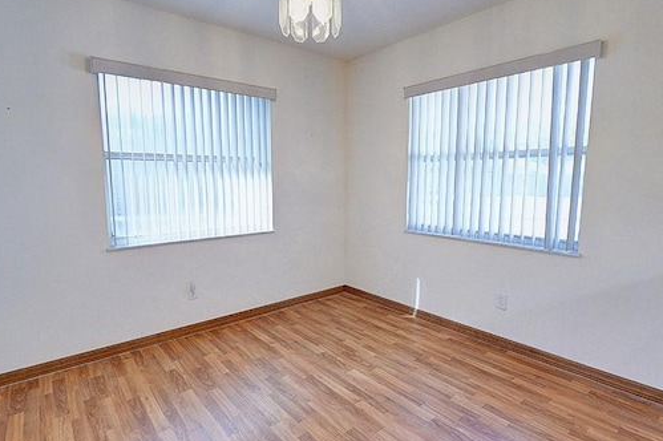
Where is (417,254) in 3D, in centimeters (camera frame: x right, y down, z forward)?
(81, 32, 339)

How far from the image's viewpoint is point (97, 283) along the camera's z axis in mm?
2536

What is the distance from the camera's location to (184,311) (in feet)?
9.74

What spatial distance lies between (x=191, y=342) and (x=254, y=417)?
3.82 feet

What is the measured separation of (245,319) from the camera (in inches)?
132

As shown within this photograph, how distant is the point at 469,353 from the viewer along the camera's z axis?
2.71 m

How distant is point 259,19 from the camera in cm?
283

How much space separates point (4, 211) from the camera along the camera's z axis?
2174mm

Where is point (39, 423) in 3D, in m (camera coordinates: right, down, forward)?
(-1.58, 1.09, 1.89)

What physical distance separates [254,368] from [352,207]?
6.86ft

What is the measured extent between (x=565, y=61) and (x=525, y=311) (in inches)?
67.9

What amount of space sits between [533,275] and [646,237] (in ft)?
2.24

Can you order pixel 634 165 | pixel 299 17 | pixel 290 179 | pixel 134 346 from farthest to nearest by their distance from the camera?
pixel 290 179 > pixel 134 346 > pixel 634 165 > pixel 299 17

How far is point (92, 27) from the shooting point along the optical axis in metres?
2.40

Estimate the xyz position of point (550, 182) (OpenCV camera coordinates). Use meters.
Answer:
(1.49, -0.26, 2.48)

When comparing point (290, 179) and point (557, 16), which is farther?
point (290, 179)

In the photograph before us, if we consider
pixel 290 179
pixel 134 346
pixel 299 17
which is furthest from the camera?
pixel 290 179

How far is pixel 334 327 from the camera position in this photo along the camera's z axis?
318 centimetres

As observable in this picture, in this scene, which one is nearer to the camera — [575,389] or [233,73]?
[575,389]

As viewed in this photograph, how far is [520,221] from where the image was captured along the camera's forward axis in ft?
8.76

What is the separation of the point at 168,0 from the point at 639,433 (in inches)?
152

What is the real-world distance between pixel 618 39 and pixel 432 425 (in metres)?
2.46

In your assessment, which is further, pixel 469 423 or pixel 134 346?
pixel 134 346
